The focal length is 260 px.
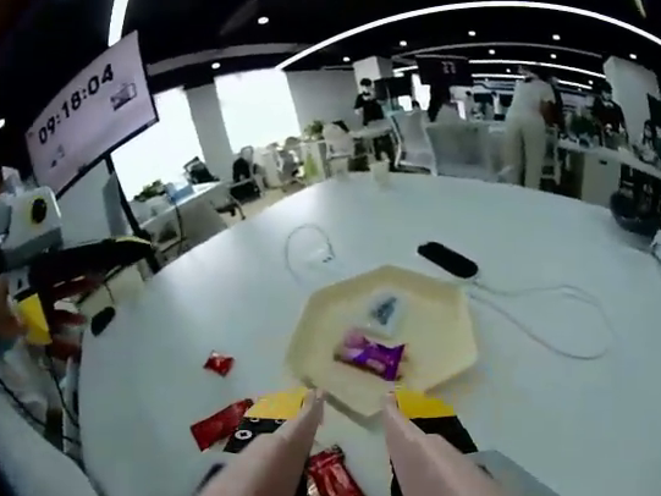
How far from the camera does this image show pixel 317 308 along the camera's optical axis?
1.101 feet

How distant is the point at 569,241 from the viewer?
0.349 metres

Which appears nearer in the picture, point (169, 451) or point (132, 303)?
point (169, 451)

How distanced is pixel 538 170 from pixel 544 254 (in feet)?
6.053

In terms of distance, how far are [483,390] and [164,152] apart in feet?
16.756

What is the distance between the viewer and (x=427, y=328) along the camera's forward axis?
0.278 metres

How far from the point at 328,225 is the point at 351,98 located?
6.660m

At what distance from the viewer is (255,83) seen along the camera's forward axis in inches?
178.27

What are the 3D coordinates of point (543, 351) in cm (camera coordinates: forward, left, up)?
(19.9, -23.7, -11.1)

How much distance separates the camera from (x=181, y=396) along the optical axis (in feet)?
0.854

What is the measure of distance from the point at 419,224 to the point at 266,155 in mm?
4575

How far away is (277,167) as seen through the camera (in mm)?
4497

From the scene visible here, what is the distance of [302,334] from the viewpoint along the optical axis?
29.7cm

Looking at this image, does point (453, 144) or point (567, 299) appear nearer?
point (567, 299)

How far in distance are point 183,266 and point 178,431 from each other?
19.87 inches

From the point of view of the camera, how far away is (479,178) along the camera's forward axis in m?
1.398

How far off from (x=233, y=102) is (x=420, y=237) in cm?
532.0

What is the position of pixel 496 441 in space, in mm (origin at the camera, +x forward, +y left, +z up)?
(141, -142, -165)

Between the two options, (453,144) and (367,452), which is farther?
(453,144)

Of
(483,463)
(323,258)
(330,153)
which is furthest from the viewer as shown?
(330,153)

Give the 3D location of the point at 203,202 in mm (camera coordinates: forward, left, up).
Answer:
(2071, 1122, 422)

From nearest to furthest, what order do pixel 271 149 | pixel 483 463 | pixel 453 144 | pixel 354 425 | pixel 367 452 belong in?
pixel 483 463
pixel 367 452
pixel 354 425
pixel 453 144
pixel 271 149

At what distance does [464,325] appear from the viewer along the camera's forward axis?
24.3cm
